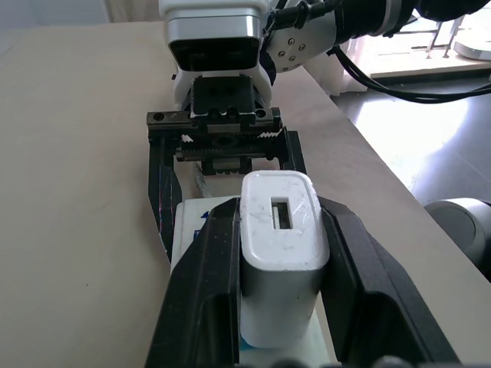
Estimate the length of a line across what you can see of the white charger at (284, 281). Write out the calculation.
Actual span ≈ 5.8 cm
Opposite edges: (284, 170), (284, 347)
Apparent span = 347 - 170 = 177 px
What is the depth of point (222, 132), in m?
0.167
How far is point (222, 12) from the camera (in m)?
0.118
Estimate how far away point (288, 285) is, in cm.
7.5
